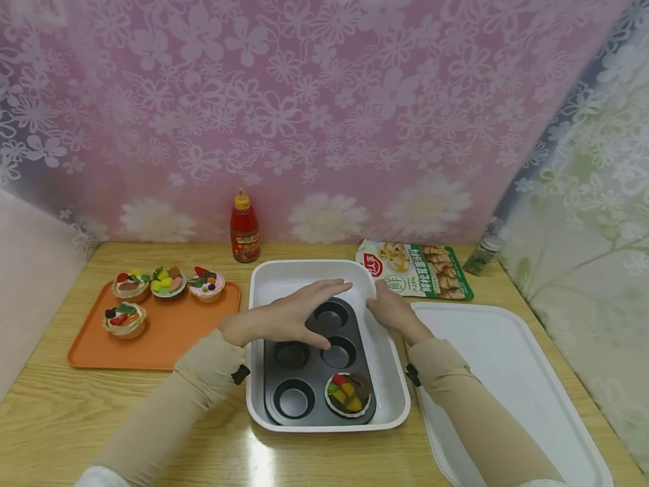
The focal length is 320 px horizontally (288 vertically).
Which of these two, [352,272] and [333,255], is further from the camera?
[333,255]

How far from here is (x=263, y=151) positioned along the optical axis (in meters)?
0.59

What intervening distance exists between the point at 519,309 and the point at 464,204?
0.894 feet

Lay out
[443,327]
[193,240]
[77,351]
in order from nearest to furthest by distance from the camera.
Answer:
[77,351], [443,327], [193,240]

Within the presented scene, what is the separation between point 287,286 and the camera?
698 millimetres

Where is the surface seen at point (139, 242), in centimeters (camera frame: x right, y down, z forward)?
(-47.7, -0.3, 78.3)

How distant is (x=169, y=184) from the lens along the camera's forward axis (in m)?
0.63

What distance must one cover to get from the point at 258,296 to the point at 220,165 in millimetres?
310

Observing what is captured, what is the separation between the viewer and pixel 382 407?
552 millimetres

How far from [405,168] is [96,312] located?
27.82 inches

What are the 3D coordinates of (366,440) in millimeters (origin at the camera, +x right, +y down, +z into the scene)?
(64, 341, 522)

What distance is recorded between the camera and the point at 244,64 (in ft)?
1.56

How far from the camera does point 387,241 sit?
859 millimetres

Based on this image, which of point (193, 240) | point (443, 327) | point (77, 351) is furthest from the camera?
point (193, 240)

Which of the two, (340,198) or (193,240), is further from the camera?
(193,240)

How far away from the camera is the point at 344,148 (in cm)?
61.5

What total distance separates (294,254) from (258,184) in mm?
229

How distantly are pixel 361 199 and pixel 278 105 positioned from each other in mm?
292

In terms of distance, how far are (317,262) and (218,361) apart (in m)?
0.36

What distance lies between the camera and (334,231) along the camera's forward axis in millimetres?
811

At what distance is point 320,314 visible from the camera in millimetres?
660

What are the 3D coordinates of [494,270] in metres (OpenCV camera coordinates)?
(0.402, 0.071, 0.848)

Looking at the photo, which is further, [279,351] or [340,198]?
[340,198]
